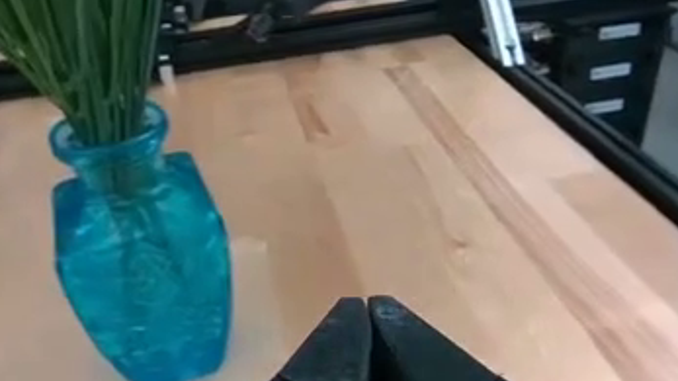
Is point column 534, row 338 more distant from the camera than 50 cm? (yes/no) No
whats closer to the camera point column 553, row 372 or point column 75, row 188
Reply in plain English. I'd say point column 75, row 188.
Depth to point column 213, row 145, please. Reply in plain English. 50.2 cm from the camera.
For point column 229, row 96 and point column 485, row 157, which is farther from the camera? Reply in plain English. Point column 229, row 96 is further away.
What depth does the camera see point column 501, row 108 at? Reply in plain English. 53.0 cm or so.
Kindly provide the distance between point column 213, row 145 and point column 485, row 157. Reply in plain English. About 20.8 cm apart.
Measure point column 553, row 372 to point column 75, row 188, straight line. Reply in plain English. Looks like 22.3 cm.
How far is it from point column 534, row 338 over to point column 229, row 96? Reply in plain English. It's about 37.4 cm.
